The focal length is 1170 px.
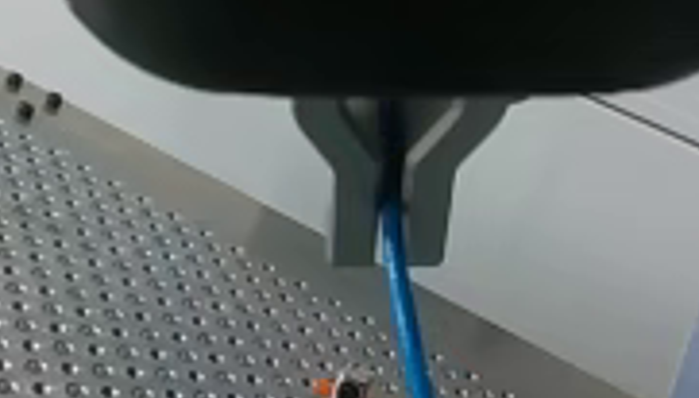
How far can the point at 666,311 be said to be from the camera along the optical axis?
3.534 feet

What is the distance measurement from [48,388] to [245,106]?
74.1 centimetres

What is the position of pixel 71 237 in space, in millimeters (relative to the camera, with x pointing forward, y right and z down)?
(574, -137, 19)

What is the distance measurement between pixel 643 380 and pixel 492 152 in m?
0.25

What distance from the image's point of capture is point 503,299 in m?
1.13

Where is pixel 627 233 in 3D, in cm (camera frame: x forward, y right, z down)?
(107.0, 25.0, 3.1)

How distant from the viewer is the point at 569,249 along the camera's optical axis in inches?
43.14

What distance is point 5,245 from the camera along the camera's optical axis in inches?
21.55

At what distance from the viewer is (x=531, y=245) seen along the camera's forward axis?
110.9 cm

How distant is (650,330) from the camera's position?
3.573 ft

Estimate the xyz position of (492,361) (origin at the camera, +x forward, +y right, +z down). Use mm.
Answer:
(619, 75, 85)

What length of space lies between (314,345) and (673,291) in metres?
0.59

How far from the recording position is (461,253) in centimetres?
113.6

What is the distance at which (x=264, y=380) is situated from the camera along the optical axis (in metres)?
0.53

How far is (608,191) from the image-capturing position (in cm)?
106.7

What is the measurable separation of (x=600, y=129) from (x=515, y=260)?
151 millimetres
